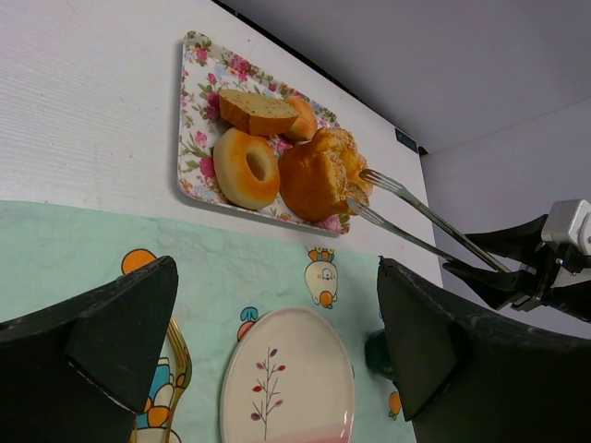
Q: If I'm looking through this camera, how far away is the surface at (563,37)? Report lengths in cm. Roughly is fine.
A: 59 centimeters.
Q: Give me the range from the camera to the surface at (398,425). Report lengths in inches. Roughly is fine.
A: About 22 inches from the camera.
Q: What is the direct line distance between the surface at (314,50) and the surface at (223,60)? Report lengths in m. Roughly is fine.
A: About 0.24 meters, straight-line.
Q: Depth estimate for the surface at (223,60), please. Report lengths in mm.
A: It's about 463 millimeters away.
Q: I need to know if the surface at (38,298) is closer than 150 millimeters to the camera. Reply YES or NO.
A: NO
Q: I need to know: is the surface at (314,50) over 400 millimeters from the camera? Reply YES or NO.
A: YES
